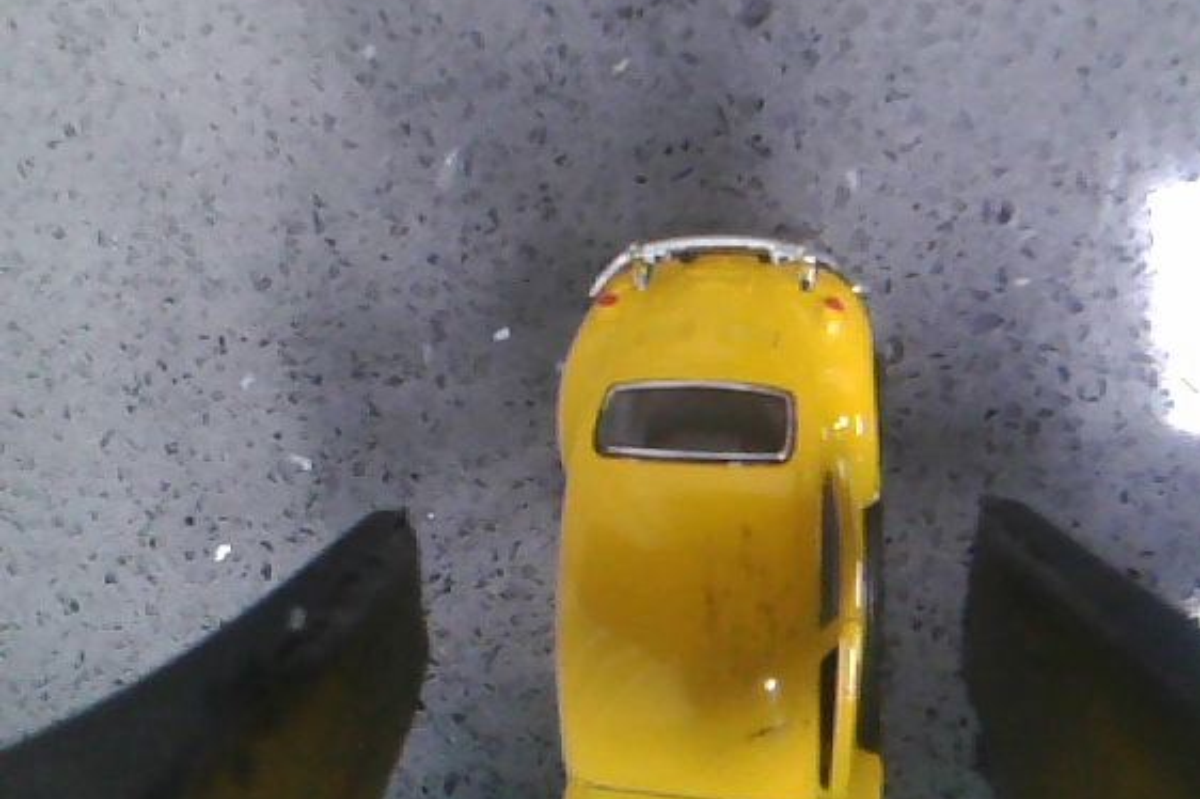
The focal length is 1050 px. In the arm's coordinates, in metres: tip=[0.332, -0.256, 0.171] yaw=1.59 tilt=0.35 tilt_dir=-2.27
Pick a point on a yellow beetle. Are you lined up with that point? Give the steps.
Yellow beetle: at (718, 387)
Where the gripper would land: (707, 591)
Error right in the picture ≈ -0.002 m
Error up in the picture ≈ 0.024 m
Picture right, in the arm's axes = (cos(yaw), sin(yaw)) = (cos(1.59), sin(1.59)) = (-0.019, 1.000)
Picture up, in the arm's axes = (-sin(yaw), cos(yaw)) = (-1.000, -0.019)
Move = error right × picture right + error up × picture up = -0.002 × (-0.019, 1.000) + 0.024 × (-1.000, -0.019) = (-0.024, -0.002) m
Goal = tip + move = (0.332, -0.256) + (-0.024, -0.002) = (0.308, -0.258) m
Distance to move = √((-0.024)² + (-0.002)²) = 0.024 m
Lined up (within 0.02 m)? 0.024 ≥ 0.02, so no
